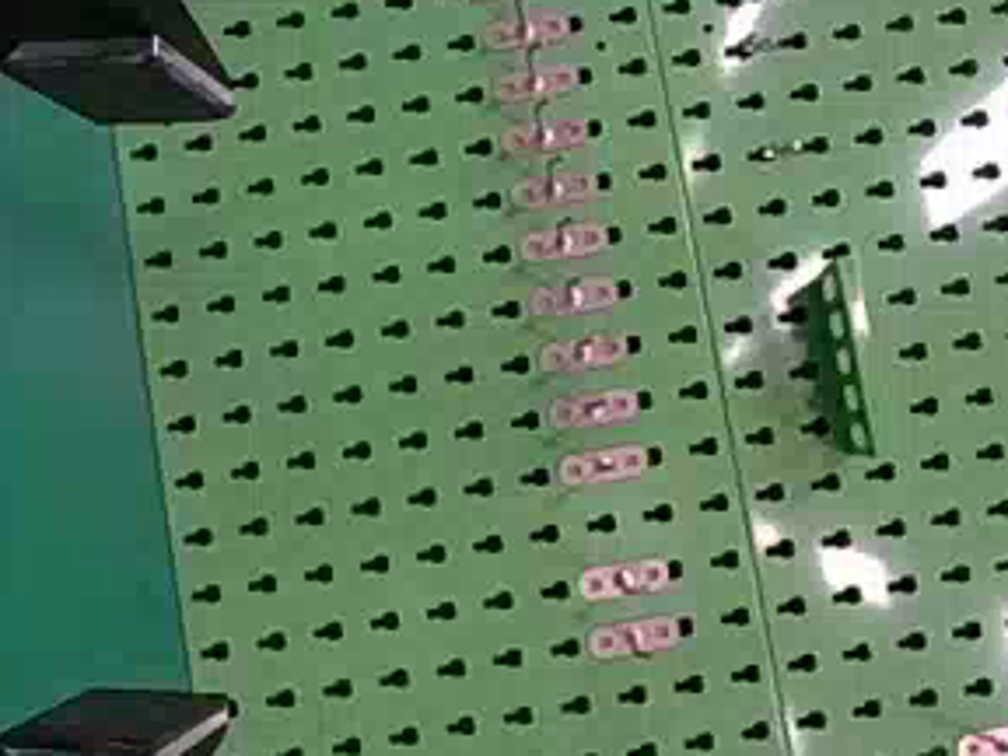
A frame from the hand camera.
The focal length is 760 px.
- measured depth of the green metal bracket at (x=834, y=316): 62.9 cm
